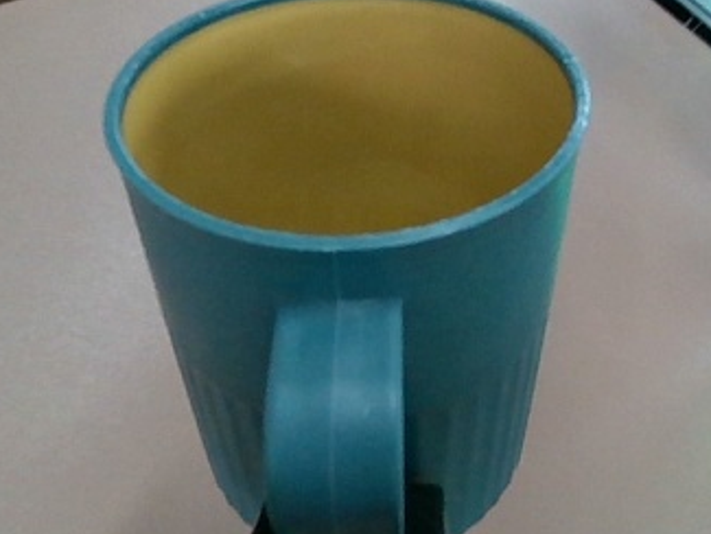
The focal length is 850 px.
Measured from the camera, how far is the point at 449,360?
0.13 meters

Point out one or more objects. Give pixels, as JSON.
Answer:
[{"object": "cup", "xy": [359, 228]}]

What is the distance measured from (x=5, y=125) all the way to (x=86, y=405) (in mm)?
148

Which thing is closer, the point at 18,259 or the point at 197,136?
the point at 197,136

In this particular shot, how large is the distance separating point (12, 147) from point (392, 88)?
0.26m

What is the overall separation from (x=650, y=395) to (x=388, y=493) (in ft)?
1.50

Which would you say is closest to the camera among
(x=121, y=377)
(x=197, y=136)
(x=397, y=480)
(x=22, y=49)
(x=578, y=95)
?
(x=397, y=480)

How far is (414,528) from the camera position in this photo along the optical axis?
0.14 metres

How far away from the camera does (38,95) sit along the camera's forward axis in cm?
41.2

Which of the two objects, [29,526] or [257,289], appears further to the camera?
[29,526]

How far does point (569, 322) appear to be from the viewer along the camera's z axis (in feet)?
1.74

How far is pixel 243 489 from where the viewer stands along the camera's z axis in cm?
16.1

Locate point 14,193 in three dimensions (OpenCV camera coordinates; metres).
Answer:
(-0.143, -0.031, 0.362)

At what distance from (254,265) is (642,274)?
57.3 centimetres

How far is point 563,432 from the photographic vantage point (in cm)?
45.3

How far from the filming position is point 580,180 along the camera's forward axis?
0.70 metres

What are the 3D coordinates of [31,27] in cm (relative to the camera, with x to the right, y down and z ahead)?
(-16.8, -12.5, 44.4)

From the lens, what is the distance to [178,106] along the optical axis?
5.86 inches
